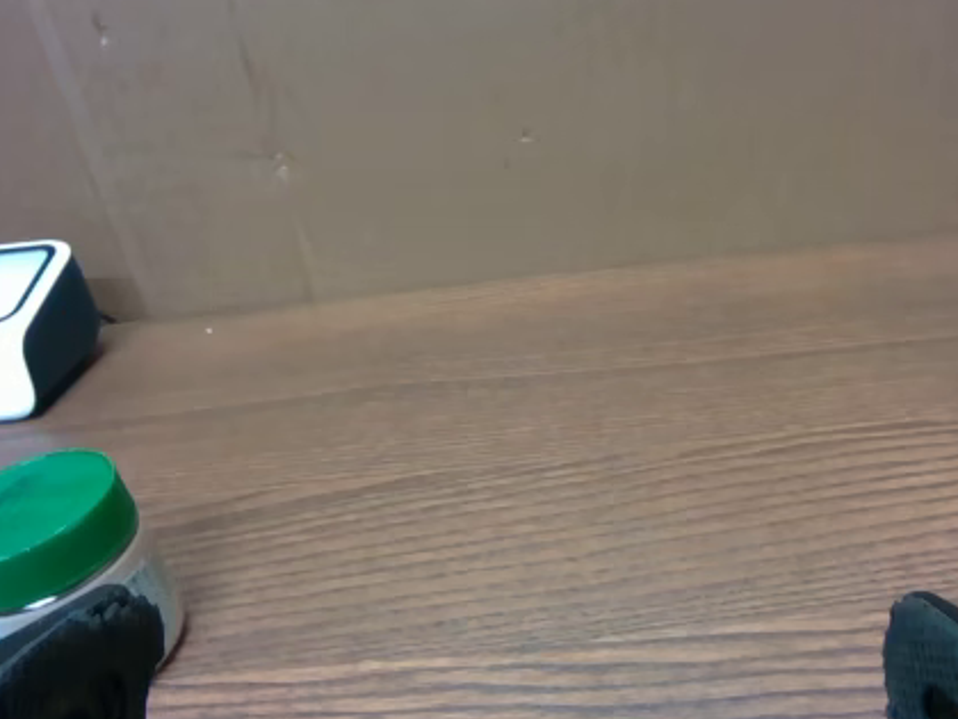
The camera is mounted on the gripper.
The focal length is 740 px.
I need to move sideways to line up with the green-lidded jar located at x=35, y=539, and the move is 17.6 cm to the left.
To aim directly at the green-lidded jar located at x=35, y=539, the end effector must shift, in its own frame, down.
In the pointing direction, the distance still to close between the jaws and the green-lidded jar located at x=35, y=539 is 13.5 cm.
